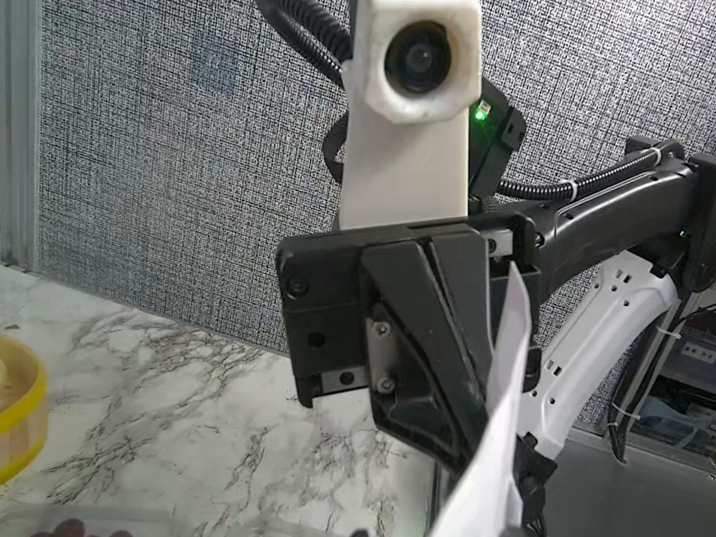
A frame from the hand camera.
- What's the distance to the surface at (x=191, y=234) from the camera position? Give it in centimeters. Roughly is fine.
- Somewhere near 77 centimeters.
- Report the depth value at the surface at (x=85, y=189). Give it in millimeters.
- That's 780 millimeters.
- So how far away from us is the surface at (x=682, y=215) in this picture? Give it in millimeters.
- Maybe 346 millimeters.
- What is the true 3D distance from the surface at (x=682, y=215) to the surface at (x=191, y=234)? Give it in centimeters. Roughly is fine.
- roughly 67 centimeters
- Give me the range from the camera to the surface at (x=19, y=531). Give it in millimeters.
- The camera is 400 millimeters from the surface at (x=19, y=531).
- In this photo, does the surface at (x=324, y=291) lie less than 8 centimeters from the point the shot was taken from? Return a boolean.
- False
